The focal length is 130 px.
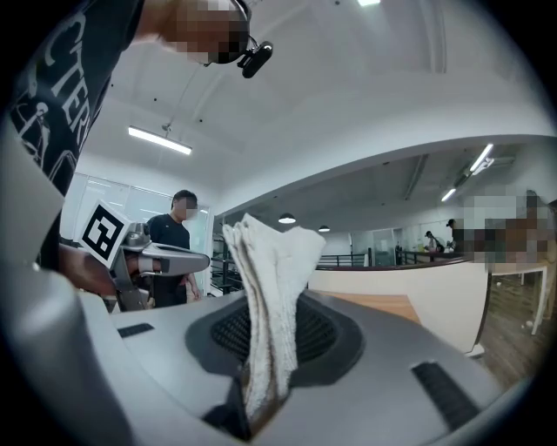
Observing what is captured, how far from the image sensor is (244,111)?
206.3 centimetres

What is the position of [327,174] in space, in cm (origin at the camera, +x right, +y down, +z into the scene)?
(62.6, -62.1, 160.0)

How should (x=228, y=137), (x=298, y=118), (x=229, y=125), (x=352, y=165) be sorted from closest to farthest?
(x=352, y=165), (x=298, y=118), (x=229, y=125), (x=228, y=137)

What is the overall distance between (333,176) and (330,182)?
264.0 cm

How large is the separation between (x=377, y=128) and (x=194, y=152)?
3.632 metres

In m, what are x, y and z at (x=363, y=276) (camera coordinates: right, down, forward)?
(0.763, 0.494, 1.031)

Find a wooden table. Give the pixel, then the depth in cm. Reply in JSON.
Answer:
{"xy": [376, 305], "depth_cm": 71.1}

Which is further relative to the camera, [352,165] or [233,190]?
[233,190]

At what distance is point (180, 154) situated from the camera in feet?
8.294

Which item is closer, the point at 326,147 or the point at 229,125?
the point at 326,147

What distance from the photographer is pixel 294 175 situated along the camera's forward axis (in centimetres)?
184.7

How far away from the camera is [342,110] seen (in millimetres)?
1488

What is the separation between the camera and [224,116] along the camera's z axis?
6.937 feet

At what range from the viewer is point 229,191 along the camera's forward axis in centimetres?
311.3

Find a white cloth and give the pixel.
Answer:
(271, 280)

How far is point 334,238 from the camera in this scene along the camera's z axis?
6.745 metres

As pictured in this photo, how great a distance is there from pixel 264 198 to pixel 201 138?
2059 mm

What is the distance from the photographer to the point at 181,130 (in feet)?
6.651

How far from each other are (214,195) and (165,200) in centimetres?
127.2
